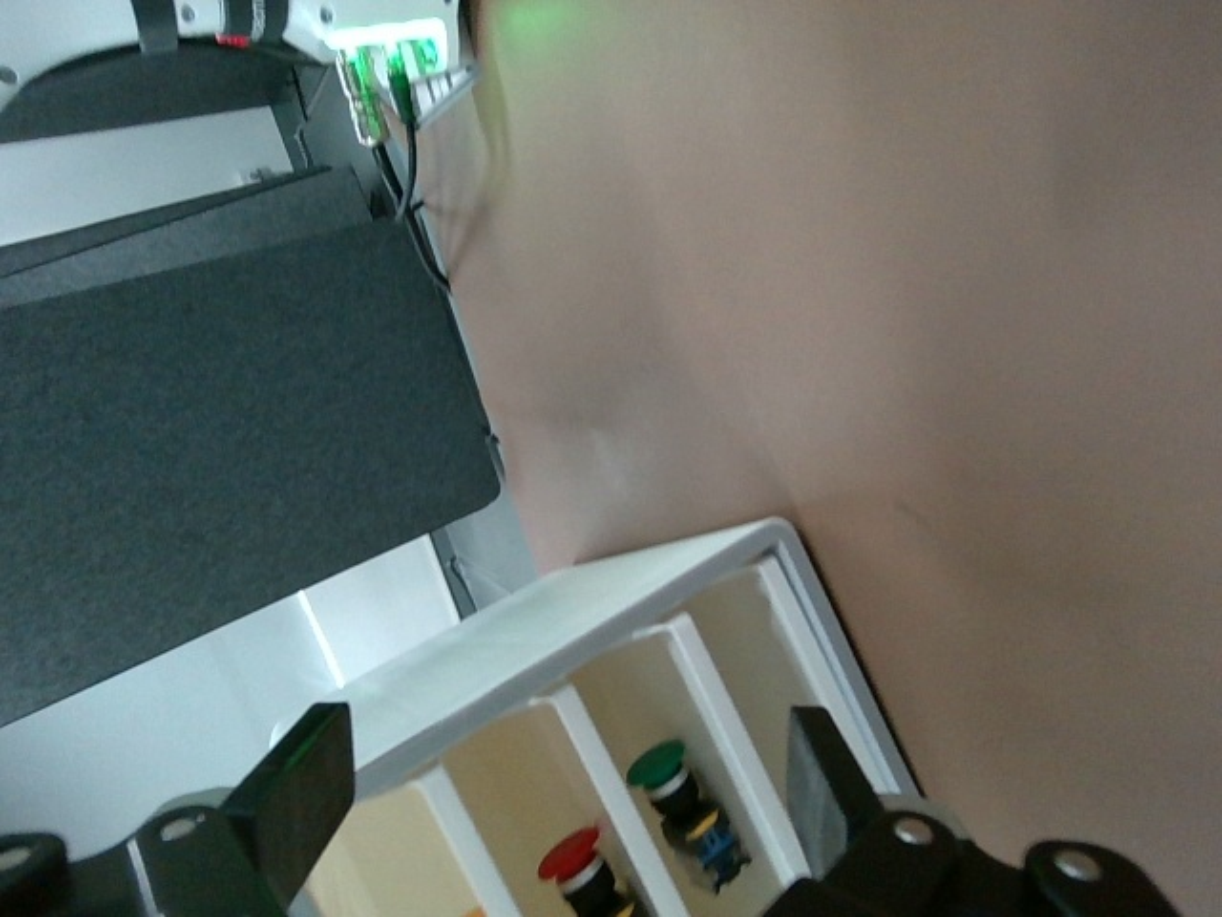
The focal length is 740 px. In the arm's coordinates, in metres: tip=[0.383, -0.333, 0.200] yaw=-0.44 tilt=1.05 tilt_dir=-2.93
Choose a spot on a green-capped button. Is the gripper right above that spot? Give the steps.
Green-capped button: pixel (659, 770)
Spot straight below the gripper: (1062, 427)
Gap right in the picture ≈ -0.091 m
Gap up in the picture ≈ -0.239 m
Picture right, in the arm's axes = (cos(yaw), sin(yaw)) = (cos(-0.44), sin(-0.44)) = (0.905, -0.426)
Picture up, in the arm's axes = (-sin(yaw), cos(yaw)) = (0.426, 0.905)
Move = gap right × picture right + gap up × picture up = -0.091 × (0.905, -0.426) + (-0.239) × (0.426, 0.905) = (-0.184, -0.178) m
New position = tip + move = (0.383, -0.333) + (-0.184, -0.178) = (0.199, -0.511) m
Length of the move = √((-0.184)² + (-0.178)²) = 0.256 m
Lined up (within 0.02 m)? 0.256 ≥ 0.02, so no
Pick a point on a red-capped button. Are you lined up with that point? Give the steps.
Red-capped button: pixel (569, 856)
Spot straight below the gripper: (1062, 427)
Gap right in the picture ≈ -0.086 m
Gap up in the picture ≈ -0.251 m
Picture right, in the arm's axes = (cos(yaw), sin(yaw)) = (cos(-0.44), sin(-0.44)) = (0.905, -0.426)
Picture up, in the arm's axes = (-sin(yaw), cos(yaw)) = (0.426, 0.905)
Move = gap right × picture right + gap up × picture up = -0.086 × (0.905, -0.426) + (-0.251) × (0.426, 0.905) = (-0.185, -0.191) m
New position = tip + move = (0.383, -0.333) + (-0.185, -0.191) = (0.198, -0.524) m
Length of the move = √((-0.185)² + (-0.191)²) = 0.266 m
Lined up (within 0.02 m)? 0.266 ≥ 0.02, so no
